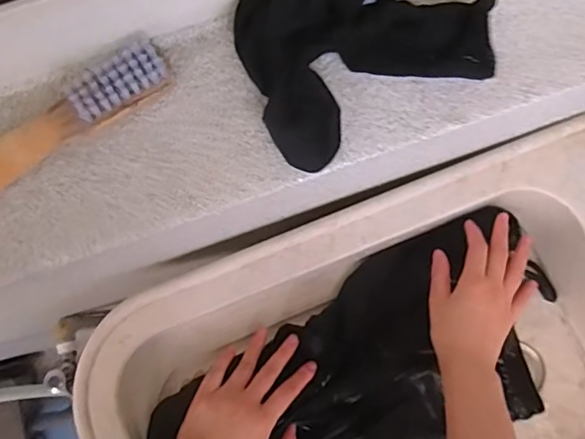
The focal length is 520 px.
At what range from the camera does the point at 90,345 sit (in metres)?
0.51

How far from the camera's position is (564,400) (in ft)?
1.98

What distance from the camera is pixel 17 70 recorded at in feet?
1.26

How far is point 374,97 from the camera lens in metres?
0.40

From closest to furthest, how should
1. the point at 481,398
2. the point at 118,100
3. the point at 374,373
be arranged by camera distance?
the point at 118,100 → the point at 481,398 → the point at 374,373

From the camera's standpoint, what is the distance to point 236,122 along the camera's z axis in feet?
1.29

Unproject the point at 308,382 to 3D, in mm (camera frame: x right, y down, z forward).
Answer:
(17, 163, 539)

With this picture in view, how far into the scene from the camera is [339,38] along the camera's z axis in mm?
370

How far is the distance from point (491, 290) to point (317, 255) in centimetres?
17.2

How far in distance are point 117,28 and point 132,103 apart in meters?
0.06

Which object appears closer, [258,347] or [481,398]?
[481,398]

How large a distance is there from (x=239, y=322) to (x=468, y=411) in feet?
0.79

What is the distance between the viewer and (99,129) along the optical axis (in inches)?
15.37

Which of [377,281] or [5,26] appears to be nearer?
[5,26]

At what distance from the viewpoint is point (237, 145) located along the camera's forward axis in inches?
15.53

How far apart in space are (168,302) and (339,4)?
1.027 feet

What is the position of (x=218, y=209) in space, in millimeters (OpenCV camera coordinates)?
(-56, -8, 393)

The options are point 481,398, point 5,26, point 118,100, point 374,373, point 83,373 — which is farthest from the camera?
point 374,373

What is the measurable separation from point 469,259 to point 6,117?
1.430ft

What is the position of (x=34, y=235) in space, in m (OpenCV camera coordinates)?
(-0.195, 0.011, 0.397)

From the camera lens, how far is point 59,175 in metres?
0.40

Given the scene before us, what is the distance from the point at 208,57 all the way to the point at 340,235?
0.709 ft

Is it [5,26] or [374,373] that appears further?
[374,373]
